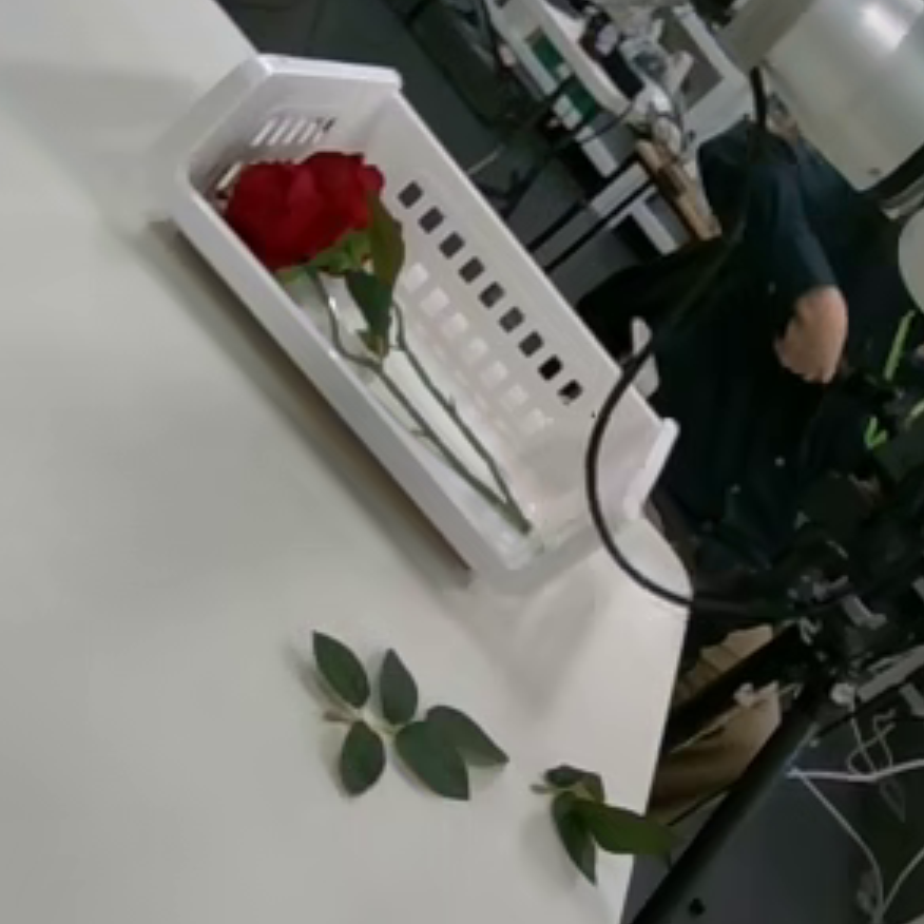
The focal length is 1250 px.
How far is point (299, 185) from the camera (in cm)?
81.1
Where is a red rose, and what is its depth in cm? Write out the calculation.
Location: (280, 216)
Edges: (298, 163), (315, 256)
Size in pixels = √((315 - 298)² + (256 - 163)²) = 95 px
Actual size ≈ 6.3 cm
Depth = focal length · actual size / size in pixels = 1250 · 6.3 / 95 = 82.9 cm
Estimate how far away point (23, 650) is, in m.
0.497
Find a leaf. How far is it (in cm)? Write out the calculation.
Location: (422, 751)
Edges: (401, 727), (466, 792)
Size in pixels = √((466 - 401)² + (792 - 727)²) = 92 px
Actual size ≈ 5.2 cm
Depth = focal length · actual size / size in pixels = 1250 · 5.2 / 92 = 70.7 cm
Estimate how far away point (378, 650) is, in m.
0.707
